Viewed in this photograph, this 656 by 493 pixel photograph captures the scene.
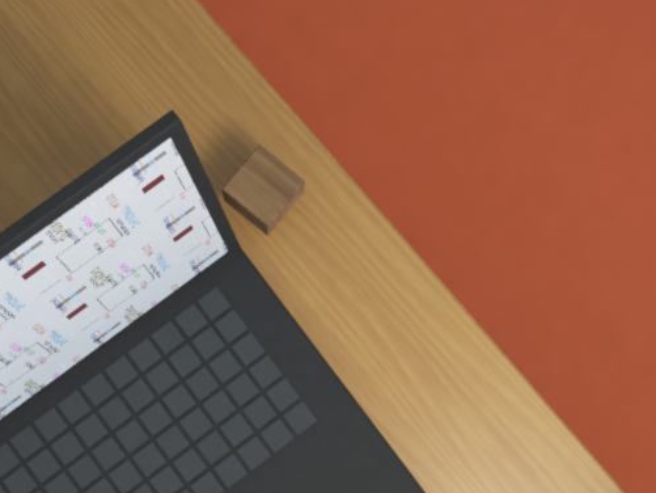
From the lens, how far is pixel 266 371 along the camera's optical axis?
0.745 metres

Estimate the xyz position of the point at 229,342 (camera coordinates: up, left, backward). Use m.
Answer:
(-0.064, 0.065, -0.748)

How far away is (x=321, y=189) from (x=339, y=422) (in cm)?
16.1

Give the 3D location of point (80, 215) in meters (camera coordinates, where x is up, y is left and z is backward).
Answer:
(0.016, 0.128, -0.584)

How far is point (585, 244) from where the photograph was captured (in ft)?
5.158

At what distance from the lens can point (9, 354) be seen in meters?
0.659

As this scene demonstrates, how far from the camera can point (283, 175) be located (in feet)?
2.436

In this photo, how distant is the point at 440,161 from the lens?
1582mm

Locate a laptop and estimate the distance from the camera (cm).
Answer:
[92, 447], 73.2 cm

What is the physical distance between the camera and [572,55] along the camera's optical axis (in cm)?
161.6

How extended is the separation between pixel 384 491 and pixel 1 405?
0.252 meters

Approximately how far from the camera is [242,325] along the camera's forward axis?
29.51 inches

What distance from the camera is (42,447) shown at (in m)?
0.731

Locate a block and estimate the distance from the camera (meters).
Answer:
(263, 190), 0.740 meters
